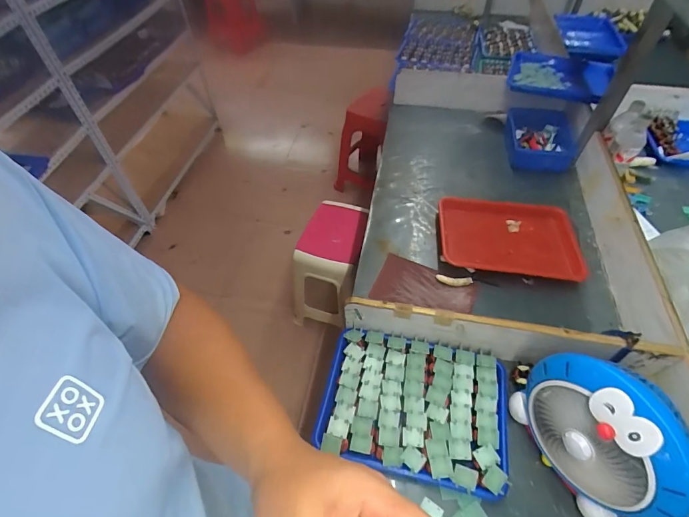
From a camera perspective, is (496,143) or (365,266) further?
(496,143)

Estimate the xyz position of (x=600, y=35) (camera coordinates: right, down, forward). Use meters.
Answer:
(1.304, -1.137, 1.907)

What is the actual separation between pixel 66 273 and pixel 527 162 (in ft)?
4.13

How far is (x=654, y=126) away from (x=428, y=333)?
4.076 feet

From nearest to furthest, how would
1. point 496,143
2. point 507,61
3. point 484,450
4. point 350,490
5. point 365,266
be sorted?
1. point 350,490
2. point 484,450
3. point 365,266
4. point 496,143
5. point 507,61

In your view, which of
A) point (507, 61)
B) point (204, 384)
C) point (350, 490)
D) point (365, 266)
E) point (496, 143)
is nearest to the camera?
point (350, 490)

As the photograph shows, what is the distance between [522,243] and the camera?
1.02 m

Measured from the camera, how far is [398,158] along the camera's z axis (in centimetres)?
127.7

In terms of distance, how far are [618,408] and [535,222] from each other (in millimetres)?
634

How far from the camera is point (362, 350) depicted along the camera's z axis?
0.75 m

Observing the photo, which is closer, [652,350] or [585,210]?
[652,350]

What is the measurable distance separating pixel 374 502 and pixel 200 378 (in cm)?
19.1

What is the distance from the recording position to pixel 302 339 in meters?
1.65

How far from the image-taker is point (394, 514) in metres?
0.22

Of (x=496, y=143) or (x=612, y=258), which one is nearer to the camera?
(x=612, y=258)

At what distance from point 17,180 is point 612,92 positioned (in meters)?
1.35

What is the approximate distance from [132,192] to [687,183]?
82.24 inches

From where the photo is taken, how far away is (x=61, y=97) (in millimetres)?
1401

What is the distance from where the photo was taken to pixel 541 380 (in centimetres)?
60.8

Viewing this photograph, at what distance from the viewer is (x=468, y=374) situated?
0.72 meters

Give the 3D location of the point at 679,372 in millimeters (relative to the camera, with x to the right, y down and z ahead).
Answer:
(589, 200, 658)

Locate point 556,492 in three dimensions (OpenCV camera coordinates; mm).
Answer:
(364, 401, 642)

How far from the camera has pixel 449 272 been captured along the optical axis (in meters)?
0.92
